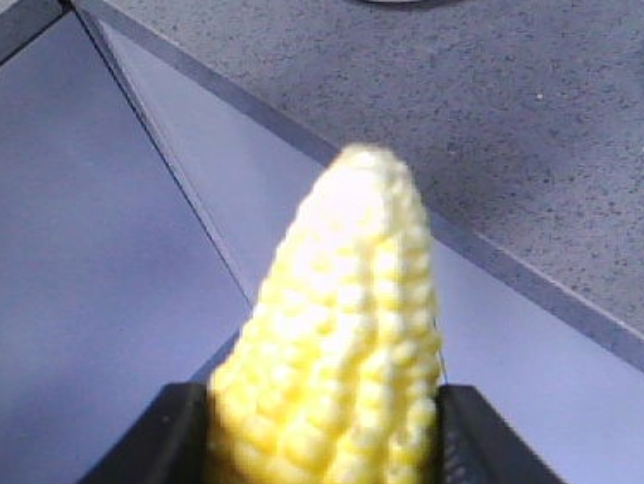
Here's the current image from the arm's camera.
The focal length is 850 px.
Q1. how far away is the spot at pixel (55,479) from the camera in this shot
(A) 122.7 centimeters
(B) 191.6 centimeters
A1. (A) 122.7 centimeters

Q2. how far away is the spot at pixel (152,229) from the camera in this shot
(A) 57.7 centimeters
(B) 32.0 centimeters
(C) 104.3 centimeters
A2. (C) 104.3 centimeters

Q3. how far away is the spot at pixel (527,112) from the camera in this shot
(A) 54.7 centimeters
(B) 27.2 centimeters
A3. (A) 54.7 centimeters

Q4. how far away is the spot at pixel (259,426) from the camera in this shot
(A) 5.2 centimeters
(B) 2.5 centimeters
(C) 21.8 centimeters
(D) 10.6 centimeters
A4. (D) 10.6 centimeters

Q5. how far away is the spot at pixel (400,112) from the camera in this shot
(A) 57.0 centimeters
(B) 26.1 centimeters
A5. (A) 57.0 centimeters

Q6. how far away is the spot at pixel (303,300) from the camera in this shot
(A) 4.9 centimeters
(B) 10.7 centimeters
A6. (B) 10.7 centimeters

